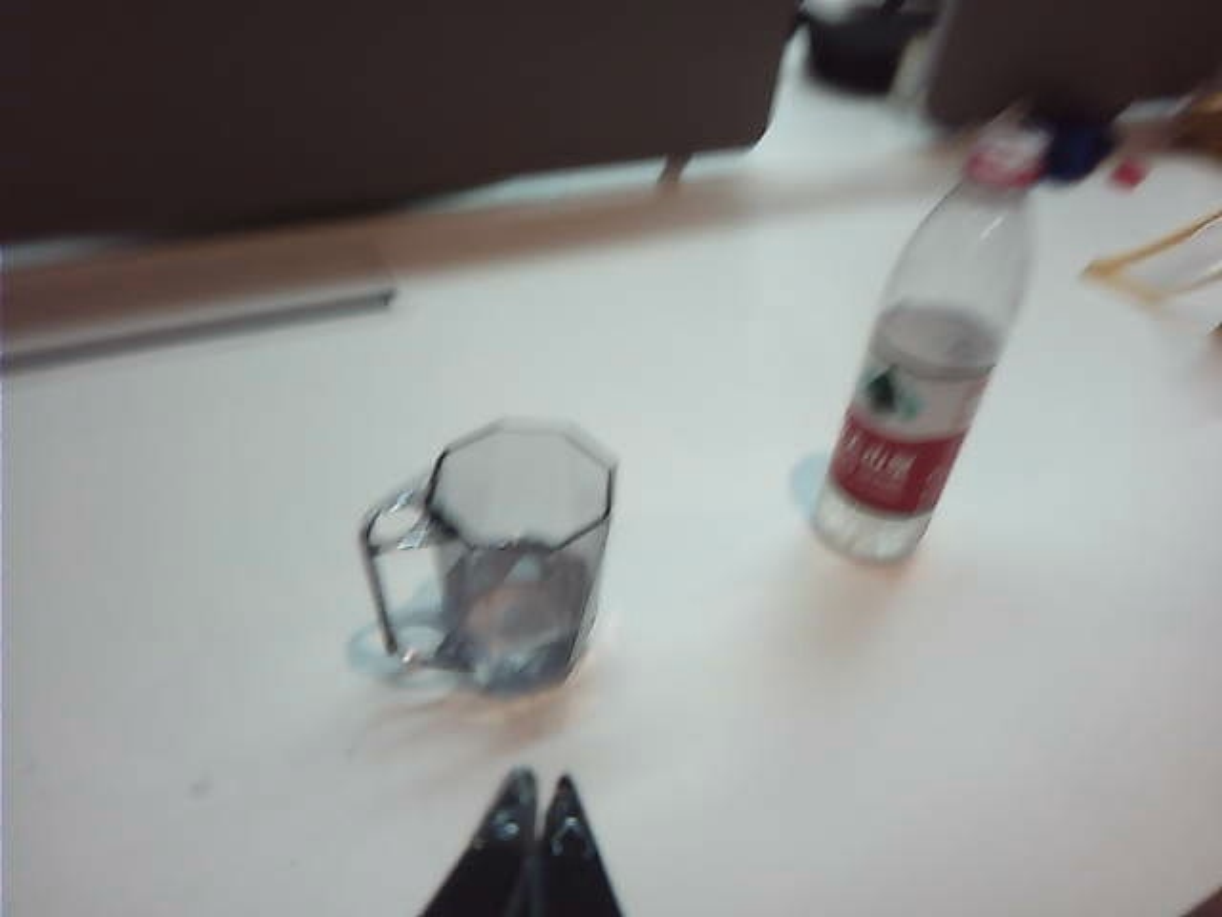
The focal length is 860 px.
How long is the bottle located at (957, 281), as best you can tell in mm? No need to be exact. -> The estimate for the length of the bottle located at (957, 281) is 231 millimeters.
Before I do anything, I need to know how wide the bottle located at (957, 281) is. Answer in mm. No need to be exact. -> The true width of the bottle located at (957, 281) is 58 millimeters.
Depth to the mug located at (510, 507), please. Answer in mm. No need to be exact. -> The mug located at (510, 507) sits 414 millimeters from the camera.
